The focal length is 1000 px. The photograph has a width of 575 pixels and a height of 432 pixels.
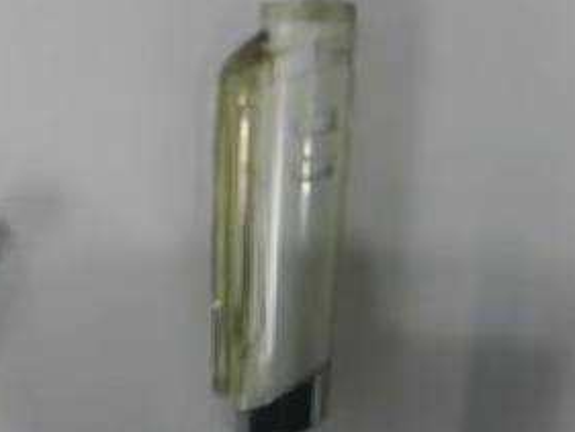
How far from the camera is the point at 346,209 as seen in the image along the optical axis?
12.4 centimetres

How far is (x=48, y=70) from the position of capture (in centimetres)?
12.1

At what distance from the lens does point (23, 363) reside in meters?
0.128

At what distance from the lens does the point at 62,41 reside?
0.394 feet

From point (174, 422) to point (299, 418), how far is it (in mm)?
18

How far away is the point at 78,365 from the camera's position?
0.128 metres

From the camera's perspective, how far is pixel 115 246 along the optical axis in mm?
125

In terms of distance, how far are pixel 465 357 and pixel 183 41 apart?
2.08 inches

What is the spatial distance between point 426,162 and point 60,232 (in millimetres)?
46

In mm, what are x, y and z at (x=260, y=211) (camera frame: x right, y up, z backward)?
(-3, 0, -119)

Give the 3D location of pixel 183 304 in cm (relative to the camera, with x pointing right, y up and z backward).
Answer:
(-1.3, -1.1, -12.6)

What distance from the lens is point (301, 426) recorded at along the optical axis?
12.1 cm

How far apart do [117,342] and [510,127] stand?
0.056m

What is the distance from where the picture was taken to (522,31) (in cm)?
12.0

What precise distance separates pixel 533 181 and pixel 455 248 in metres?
0.013

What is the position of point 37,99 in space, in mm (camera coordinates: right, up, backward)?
(-30, 14, -121)

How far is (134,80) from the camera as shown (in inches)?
4.76
